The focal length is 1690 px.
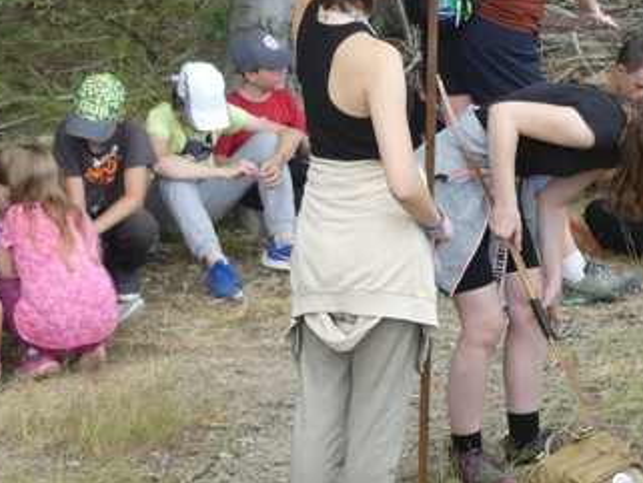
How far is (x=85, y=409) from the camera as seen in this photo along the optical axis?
569 centimetres

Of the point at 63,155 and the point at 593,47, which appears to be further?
the point at 593,47

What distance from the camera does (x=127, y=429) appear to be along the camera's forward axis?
5538 millimetres

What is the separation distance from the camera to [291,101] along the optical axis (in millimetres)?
7698

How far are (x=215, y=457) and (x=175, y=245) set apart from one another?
2.37 m

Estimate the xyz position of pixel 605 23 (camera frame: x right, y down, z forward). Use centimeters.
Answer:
(108, -83, 638)

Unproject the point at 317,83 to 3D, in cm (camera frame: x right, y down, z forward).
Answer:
(-1, -39, 417)

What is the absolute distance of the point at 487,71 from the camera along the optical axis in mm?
5992

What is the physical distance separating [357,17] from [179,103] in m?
3.25

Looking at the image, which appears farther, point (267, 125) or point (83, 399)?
point (267, 125)

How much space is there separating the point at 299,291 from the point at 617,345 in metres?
2.41

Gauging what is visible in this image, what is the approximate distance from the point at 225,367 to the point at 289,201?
142 centimetres

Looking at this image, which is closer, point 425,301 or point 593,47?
point 425,301

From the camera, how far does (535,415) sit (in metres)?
5.21

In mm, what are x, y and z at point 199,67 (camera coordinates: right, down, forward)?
(-510, -731, 7173)

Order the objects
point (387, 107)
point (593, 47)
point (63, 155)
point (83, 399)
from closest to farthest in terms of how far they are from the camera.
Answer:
1. point (387, 107)
2. point (83, 399)
3. point (63, 155)
4. point (593, 47)

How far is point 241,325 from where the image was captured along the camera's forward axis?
6866mm

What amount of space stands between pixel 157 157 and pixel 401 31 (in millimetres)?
2414

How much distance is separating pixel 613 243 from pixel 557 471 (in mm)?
3331

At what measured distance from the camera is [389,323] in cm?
425

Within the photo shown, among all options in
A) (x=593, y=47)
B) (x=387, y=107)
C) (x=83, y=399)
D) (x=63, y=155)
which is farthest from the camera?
(x=593, y=47)

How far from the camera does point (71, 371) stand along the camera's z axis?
254 inches

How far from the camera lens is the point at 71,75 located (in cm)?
917
